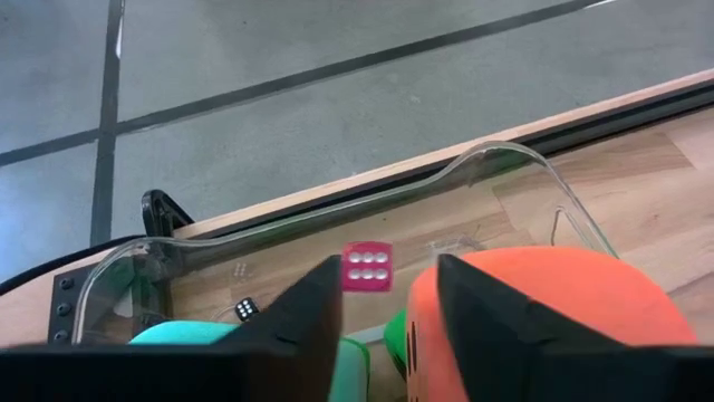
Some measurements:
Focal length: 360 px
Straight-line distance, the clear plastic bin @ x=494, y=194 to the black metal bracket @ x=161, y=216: 10.7 in.
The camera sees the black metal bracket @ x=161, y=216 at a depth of 11.0 in.
